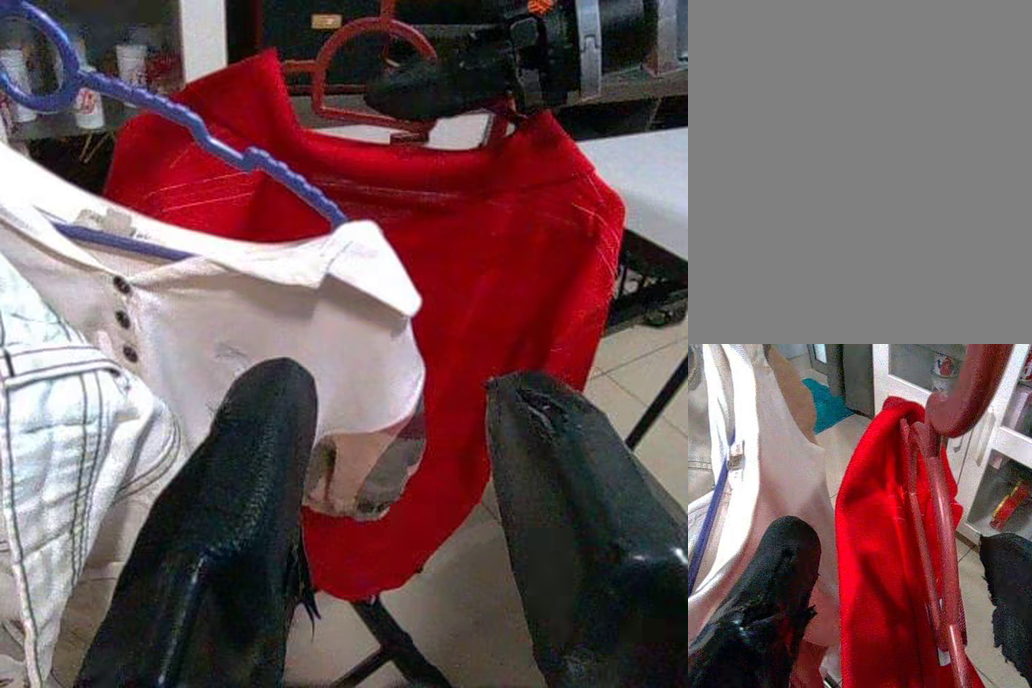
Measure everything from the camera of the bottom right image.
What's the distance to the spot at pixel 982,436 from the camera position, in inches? 28.0
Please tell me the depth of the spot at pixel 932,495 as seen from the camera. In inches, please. 3.4
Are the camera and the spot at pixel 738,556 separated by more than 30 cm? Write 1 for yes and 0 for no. 0
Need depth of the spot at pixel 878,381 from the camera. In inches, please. 34.6
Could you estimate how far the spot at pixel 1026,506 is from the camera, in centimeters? 84.1
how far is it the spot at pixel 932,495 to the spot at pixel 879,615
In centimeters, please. 8.0
